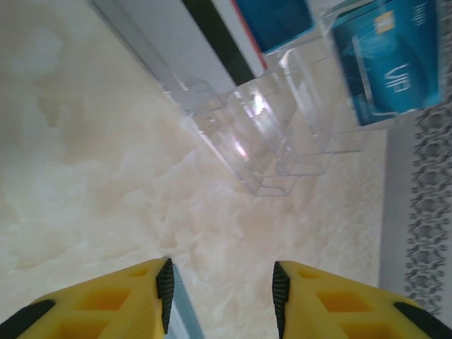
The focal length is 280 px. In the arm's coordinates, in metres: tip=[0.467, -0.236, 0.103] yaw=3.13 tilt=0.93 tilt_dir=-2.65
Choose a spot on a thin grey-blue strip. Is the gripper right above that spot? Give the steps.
Thin grey-blue strip: at (180, 311)
Where the gripper would land: (106, 229)
Offset right in the picture ≈ 0.050 m
Offset up in the picture ≈ -0.066 m
Picture right, in the arm's axes = (cos(yaw), sin(yaw)) = (cos(3.13), sin(3.13)) = (-1.000, 0.012)
Picture up, in the arm's axes = (-sin(yaw), cos(yaw)) = (-0.012, -1.000)
Move = offset right × picture right + offset up × picture up = 0.050 × (-1.000, 0.012) + (-0.066) × (-0.012, -1.000) = (-0.049, 0.067) m
Target = tip + move = (0.467, -0.236) + (-0.049, 0.067) = (0.418, -0.169) m
Length of the move = √((-0.049)² + 0.067²) = 0.083 m
Lined up (within 0.02 m)? 0.083 ≥ 0.02, so no
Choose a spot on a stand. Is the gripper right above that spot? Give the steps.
Stand: at (275, 142)
Where the gripper would land: (106, 229)
Offset right in the picture ≈ 0.161 m
Offset up in the picture ≈ 0.052 m
Picture right, in the arm's axes = (cos(yaw), sin(yaw)) = (cos(3.13), sin(3.13)) = (-1.000, 0.012)
Picture up, in the arm's axes = (-sin(yaw), cos(yaw)) = (-0.012, -1.000)
Move = offset right × picture right + offset up × picture up = 0.161 × (-1.000, 0.012) + 0.052 × (-0.012, -1.000) = (-0.162, -0.050) m
Target = tip + move = (0.467, -0.236) + (-0.162, -0.050) = (0.305, -0.286) m
Length of the move = √((-0.162)² + (-0.050)²) = 0.170 m
Lined up (within 0.02 m)? 0.170 ≥ 0.02, so no
